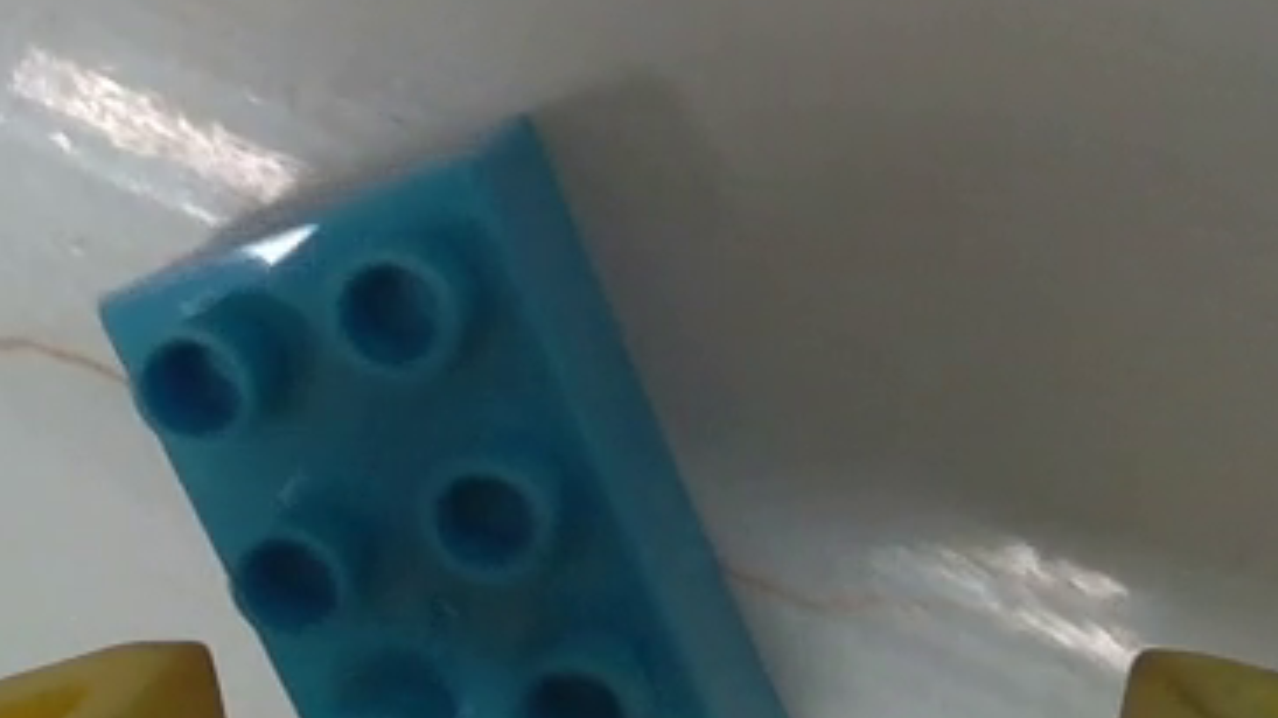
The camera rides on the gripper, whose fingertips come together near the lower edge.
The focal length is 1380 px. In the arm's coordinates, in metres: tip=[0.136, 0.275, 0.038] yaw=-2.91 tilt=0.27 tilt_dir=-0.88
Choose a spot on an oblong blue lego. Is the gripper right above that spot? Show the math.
Oblong blue lego: at (460, 558)
Going straight down, the gripper lands at: (687, 653)
Error right in the picture ≈ -0.015 m
Error up in the picture ≈ 0.009 m
Picture right, in the arm's axes = (cos(yaw), sin(yaw)) = (cos(-2.91), sin(-2.91)) = (-0.973, -0.230)
Picture up, in the arm's axes = (-sin(yaw), cos(yaw)) = (0.230, -0.973)
Move = error right * picture right + error up * picture up = -0.015 * (-0.973, -0.230) + 0.009 * (0.230, -0.973) = (0.017, -0.005) m
New position = tip + move = (0.136, 0.275) + (0.017, -0.005) = (0.153, 0.270) m
Length of the move = sqrt(0.017^2 + (-0.005)^2) = 0.018 m
Lined up (within 0.02 m)? 0.018 < 0.02, so yes
